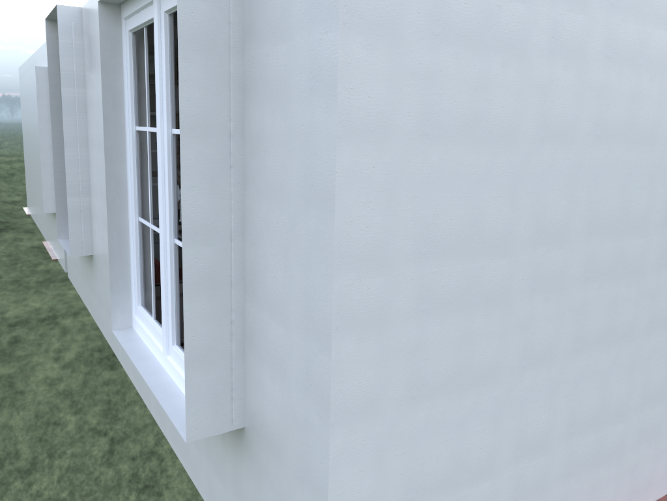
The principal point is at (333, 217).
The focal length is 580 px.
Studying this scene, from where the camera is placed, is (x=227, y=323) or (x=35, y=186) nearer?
(x=227, y=323)

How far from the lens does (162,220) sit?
2943 millimetres

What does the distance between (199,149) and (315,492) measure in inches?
52.2

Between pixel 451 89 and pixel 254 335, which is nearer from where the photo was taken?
pixel 451 89

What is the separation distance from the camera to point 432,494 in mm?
2205

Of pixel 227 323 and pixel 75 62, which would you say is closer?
pixel 227 323

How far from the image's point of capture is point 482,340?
223cm

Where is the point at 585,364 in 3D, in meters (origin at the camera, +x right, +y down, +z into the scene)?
(1.14, 0.66, 2.62)

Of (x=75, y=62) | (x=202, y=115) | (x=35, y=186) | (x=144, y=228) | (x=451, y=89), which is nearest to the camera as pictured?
(x=451, y=89)

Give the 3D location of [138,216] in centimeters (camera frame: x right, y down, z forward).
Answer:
(-120, -1, 354)

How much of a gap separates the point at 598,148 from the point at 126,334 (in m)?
2.85

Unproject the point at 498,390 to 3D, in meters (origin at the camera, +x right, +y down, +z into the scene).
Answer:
(0.66, 0.69, 2.32)

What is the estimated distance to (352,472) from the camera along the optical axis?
1.98 m

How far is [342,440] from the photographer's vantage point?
193 centimetres

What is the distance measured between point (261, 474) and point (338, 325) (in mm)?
971

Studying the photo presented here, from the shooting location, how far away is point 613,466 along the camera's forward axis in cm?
288

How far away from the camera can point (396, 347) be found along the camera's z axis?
1996mm

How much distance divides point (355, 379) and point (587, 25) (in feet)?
5.35

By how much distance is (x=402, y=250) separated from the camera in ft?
6.38

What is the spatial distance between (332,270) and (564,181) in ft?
3.69

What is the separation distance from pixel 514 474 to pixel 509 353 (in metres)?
0.57

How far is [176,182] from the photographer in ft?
9.47

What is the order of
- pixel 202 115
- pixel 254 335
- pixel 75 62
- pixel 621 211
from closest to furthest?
1. pixel 202 115
2. pixel 254 335
3. pixel 621 211
4. pixel 75 62
